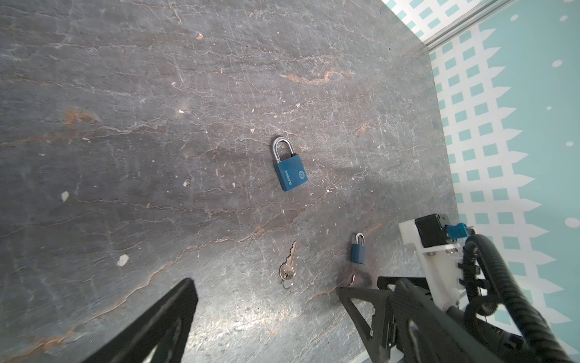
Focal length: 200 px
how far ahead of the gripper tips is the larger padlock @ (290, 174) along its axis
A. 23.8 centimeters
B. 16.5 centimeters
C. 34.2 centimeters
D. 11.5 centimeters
B
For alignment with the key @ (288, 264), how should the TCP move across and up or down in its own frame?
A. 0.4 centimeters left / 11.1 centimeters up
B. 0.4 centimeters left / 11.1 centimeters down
B
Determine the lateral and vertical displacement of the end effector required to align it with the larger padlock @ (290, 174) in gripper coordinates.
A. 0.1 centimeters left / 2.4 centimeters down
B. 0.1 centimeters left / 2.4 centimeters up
A
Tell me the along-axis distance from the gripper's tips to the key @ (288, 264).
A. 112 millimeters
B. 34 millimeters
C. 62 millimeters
A
